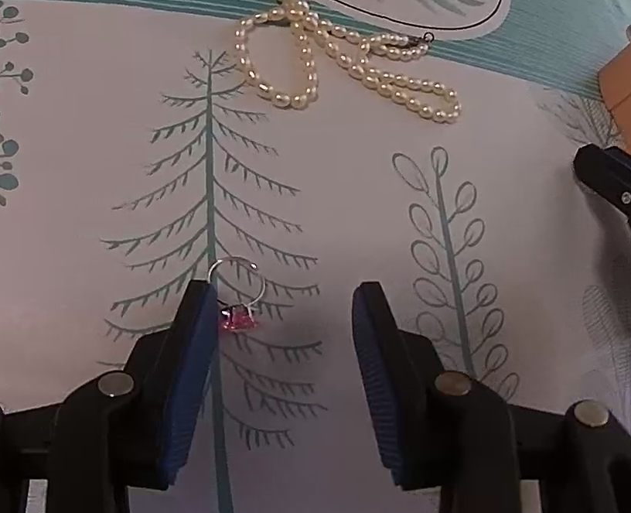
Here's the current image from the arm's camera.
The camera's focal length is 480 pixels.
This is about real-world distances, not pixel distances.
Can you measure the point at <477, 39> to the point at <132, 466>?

about 237 mm

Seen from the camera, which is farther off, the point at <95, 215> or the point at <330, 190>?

the point at <330, 190>

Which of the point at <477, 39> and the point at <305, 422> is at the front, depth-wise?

the point at <305, 422>

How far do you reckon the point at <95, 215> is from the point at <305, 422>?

about 86 mm

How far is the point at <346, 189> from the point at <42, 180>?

about 99 mm

